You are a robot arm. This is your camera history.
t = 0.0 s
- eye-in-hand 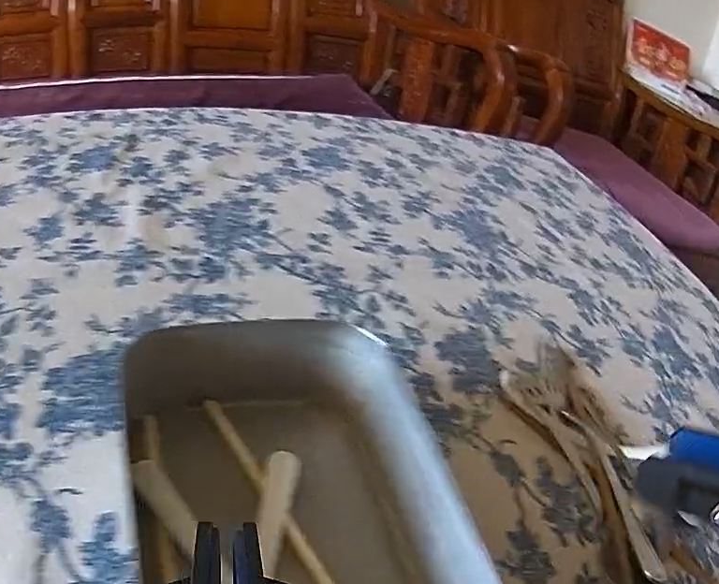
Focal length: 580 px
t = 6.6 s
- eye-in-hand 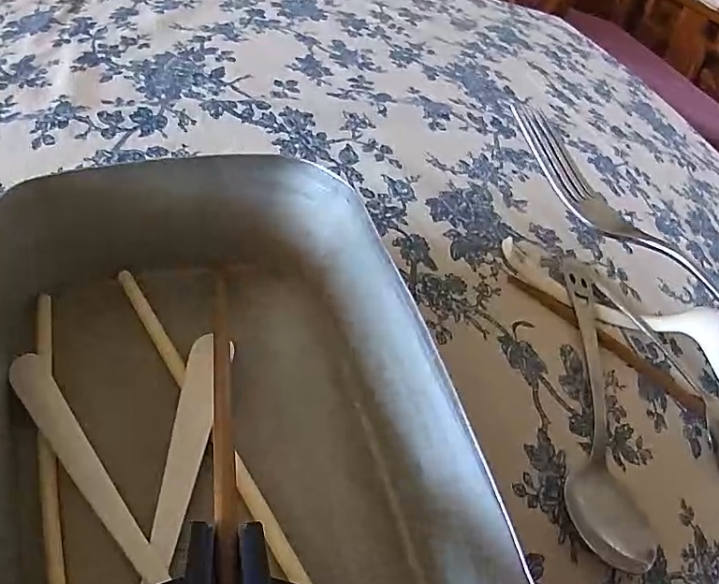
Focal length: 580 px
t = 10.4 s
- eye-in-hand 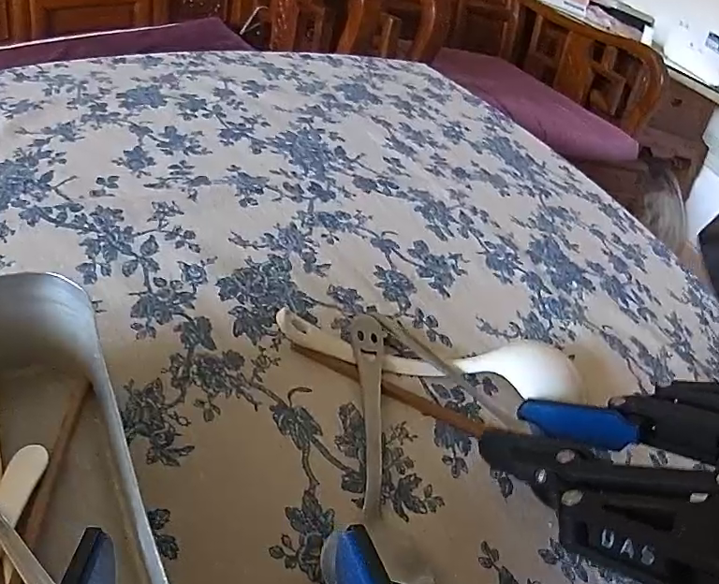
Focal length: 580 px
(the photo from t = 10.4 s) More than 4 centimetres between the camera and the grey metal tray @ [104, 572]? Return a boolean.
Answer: true
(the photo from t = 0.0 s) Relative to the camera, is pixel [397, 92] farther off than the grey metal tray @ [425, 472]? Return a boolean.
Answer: true
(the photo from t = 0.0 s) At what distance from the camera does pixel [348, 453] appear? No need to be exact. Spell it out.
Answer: twenty-eight centimetres
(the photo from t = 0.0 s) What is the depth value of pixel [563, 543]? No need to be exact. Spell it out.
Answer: twenty-seven centimetres
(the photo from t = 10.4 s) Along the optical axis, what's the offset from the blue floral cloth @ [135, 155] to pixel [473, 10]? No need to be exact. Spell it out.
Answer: one hundred nine centimetres
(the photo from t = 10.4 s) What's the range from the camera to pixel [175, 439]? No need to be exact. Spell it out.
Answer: twenty-two centimetres
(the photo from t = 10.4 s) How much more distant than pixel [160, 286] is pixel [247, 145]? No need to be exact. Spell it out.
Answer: sixteen centimetres
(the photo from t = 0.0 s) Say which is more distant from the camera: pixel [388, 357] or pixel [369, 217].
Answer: pixel [369, 217]
